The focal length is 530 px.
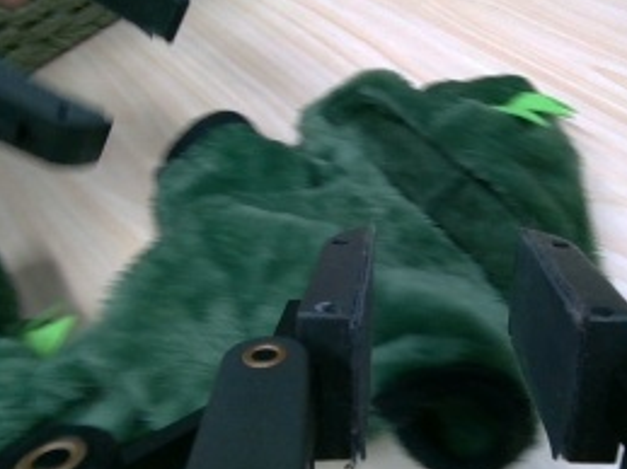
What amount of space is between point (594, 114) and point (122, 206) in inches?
8.33

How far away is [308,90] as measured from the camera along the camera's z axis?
0.260 meters

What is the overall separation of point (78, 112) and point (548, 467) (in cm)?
17.0

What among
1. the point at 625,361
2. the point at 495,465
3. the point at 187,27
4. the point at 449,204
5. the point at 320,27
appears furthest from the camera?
the point at 187,27

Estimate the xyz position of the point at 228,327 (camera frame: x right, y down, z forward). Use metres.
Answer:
(-0.024, 0.027, 0.157)

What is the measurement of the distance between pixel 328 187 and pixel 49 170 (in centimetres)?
15.9

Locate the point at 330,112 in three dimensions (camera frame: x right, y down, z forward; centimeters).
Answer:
(0.7, -4.9, 21.0)

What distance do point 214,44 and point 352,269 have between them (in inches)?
9.73

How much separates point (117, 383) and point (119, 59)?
21.3cm

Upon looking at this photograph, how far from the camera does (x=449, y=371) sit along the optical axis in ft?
0.420

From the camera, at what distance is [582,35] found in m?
0.238

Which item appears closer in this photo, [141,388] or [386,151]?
[141,388]

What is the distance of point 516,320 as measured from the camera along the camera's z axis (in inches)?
3.54

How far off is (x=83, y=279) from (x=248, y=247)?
0.103 metres

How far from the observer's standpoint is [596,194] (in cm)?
19.2

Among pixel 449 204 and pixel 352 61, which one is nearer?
pixel 449 204

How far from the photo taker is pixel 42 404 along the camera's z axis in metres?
0.167

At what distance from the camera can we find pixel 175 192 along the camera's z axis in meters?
0.192

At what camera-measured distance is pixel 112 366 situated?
15.7 centimetres

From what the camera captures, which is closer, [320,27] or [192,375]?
[192,375]

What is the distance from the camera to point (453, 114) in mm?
182

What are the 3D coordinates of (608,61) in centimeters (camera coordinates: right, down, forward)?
(13.6, -8.0, 22.5)

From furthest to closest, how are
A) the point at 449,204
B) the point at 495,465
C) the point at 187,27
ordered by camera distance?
the point at 187,27 > the point at 449,204 > the point at 495,465
